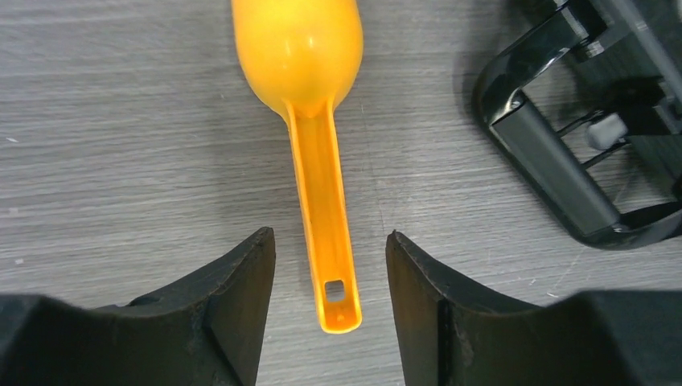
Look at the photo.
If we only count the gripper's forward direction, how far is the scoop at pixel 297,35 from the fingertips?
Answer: Along the tool axis, the scoop at pixel 297,35 sits beyond the tool tip by 2.2 in.
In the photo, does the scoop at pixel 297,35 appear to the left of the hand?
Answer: Yep
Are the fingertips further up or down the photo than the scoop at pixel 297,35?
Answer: The fingertips are further down in the photo.
